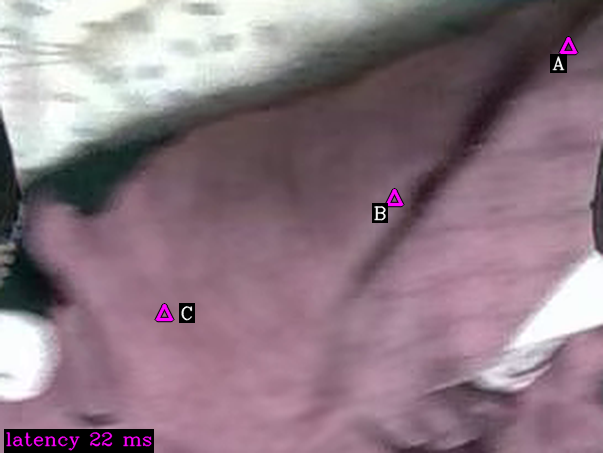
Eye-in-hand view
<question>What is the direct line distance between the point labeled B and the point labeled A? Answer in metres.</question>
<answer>The distance separating the point labeled B and the point labeled A is roughly 0.058 metres.</answer>
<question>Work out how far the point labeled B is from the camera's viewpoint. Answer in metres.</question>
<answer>The distance between the lens and the point labeled B is 0.235 metres.</answer>
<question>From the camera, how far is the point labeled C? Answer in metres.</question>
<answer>The depth of the point labeled C is 0.323 metres.</answer>
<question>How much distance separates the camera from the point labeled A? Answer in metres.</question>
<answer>The point labeled A appears at a camera distance of 0.210 metres.</answer>
